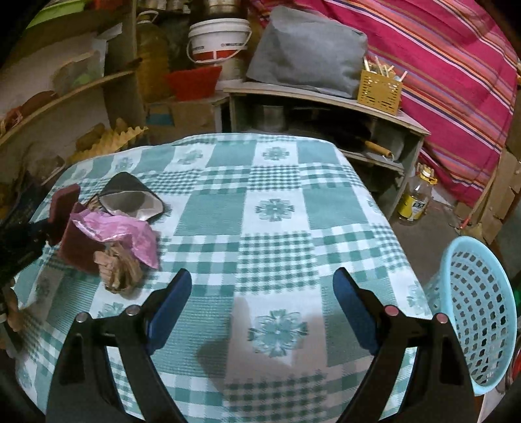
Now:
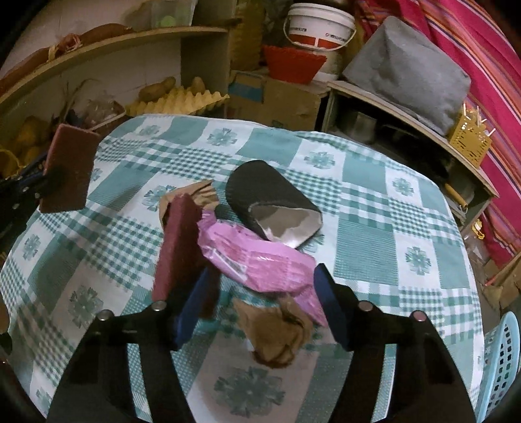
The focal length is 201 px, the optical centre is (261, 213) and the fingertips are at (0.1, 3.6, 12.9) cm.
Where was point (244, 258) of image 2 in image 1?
[100, 227]
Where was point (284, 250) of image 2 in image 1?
[120, 218]
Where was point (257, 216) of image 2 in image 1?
[107, 204]
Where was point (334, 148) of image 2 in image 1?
[205, 144]
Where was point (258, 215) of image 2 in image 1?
[107, 204]
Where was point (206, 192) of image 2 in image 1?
[94, 200]
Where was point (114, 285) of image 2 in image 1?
[56, 272]
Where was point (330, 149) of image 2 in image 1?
[199, 146]
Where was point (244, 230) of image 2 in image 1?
[104, 214]
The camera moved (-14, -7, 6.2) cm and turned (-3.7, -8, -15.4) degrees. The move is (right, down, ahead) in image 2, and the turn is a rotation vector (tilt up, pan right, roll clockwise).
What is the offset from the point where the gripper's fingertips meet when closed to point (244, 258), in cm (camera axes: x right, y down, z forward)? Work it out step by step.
Match in image 1: (100, 227)
Lens distortion: too large to triangulate
Depth by eye ~ 12.3 cm
Right of the camera = (x - centre x) * depth / focal length = (244 - 261) * 12.3 / 201 = -1.0 cm
Down from the camera = (y - centre y) * depth / focal length = (258 - 213) * 12.3 / 201 = 2.8 cm
Offset = (right, down, depth) - fingertips = (-1.0, 2.8, 12.3) - (0.1, 3.6, 12.9) = (-1.1, -0.8, -0.6) cm
Between the fingers? yes
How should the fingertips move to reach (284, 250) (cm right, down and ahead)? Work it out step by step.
Match in image 1: (120, 218)
Lens distortion: too large to triangulate
Depth by eye ~ 13.5 cm
Right of the camera = (x - centre x) * depth / focal length = (284 - 261) * 13.5 / 201 = 1.5 cm
Down from the camera = (y - centre y) * depth / focal length = (250 - 213) * 13.5 / 201 = 2.5 cm
Offset = (right, down, depth) - fingertips = (1.5, 2.5, 13.5) - (0.1, 3.6, 12.9) = (1.4, -1.1, 0.6) cm
Between the fingers? maybe
